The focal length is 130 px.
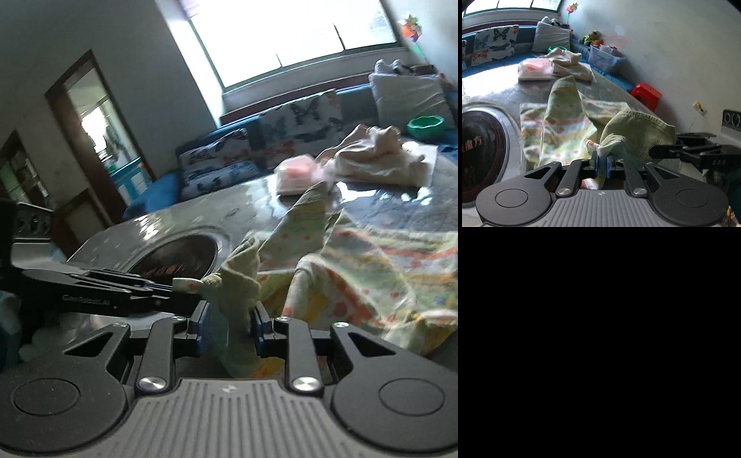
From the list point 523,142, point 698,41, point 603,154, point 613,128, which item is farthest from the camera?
point 698,41

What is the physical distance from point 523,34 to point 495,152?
183.0 centimetres

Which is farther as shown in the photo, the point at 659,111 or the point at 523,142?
the point at 659,111

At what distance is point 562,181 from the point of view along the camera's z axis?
0.07m

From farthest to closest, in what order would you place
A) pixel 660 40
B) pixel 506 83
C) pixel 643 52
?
pixel 643 52
pixel 660 40
pixel 506 83

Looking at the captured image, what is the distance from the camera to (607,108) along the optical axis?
396 mm

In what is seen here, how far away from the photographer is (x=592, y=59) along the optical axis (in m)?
1.57

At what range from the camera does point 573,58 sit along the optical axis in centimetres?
49.3

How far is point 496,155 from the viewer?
6.94 inches

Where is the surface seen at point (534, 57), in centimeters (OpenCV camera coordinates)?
(-83.2, -80.3, 129.7)

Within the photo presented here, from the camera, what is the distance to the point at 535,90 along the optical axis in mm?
343

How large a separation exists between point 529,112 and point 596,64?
149.4 centimetres

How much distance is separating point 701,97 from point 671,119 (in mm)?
497

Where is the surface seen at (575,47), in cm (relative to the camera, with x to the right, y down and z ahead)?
(-41.4, -115.7, 172.7)

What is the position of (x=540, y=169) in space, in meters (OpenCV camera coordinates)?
(-0.045, 0.034, 0.082)

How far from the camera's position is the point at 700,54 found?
0.99 metres

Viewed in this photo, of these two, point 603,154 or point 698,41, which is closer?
point 603,154

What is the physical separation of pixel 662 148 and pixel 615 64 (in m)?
1.50

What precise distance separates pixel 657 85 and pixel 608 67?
2.106ft

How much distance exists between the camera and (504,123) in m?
0.23

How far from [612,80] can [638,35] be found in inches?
29.08

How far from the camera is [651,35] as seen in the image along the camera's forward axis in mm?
1260

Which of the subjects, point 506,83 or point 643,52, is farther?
point 643,52
